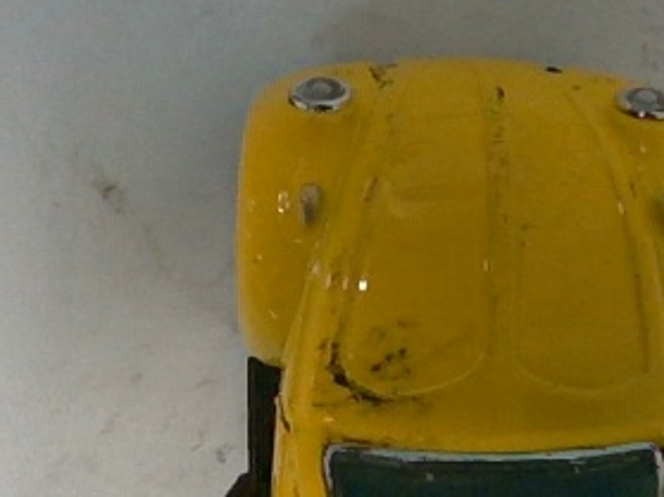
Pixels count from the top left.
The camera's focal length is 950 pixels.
### How much farther off is the point at column 232, row 443 than the point at column 427, row 286 (metres)? Just the number.
0.030

### Of the two, the point at column 177, row 167 and the point at column 655, row 395, which is closest to the camera?
point at column 655, row 395

### What's the distance to the toy near column 484, row 417 from the camera position (metres)? Just the number.
0.075

### depth from camera for the point at column 496, row 212
I need it in metres. Just the number.
0.078

### I'm wondering how far the point at column 177, row 167 is from the toy near column 484, row 417. I need it in metres. Just the number.
0.047

